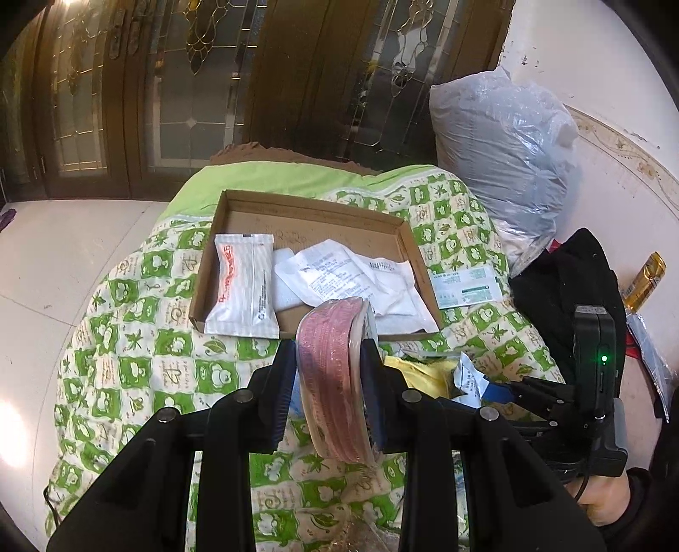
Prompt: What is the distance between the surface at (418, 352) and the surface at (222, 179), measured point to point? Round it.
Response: 46 cm.

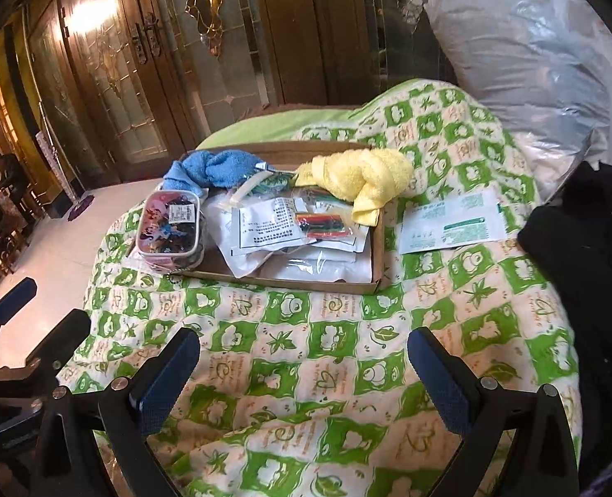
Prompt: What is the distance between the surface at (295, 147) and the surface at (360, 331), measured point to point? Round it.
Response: 27 cm.

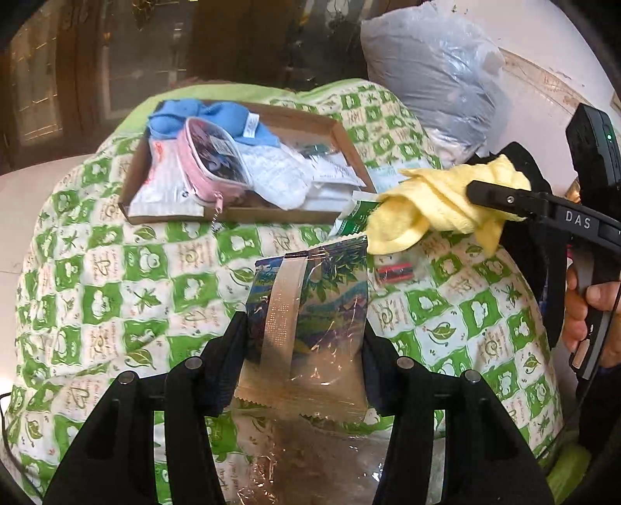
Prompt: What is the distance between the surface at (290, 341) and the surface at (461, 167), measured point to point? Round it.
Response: 19 cm.

